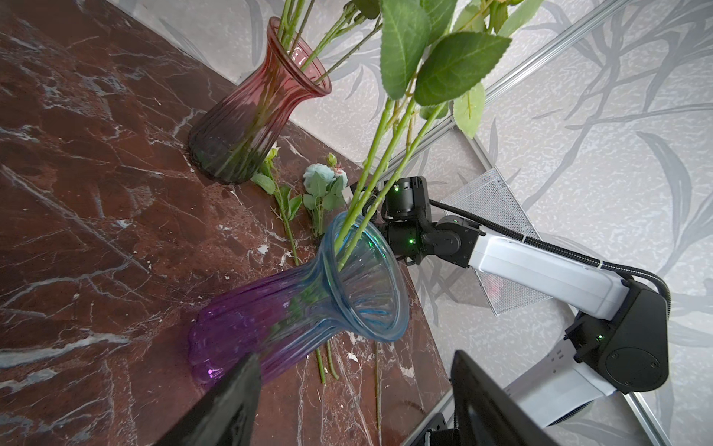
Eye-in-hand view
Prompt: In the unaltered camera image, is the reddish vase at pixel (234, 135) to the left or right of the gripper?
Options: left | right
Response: left

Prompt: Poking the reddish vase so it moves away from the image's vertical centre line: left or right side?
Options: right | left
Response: right

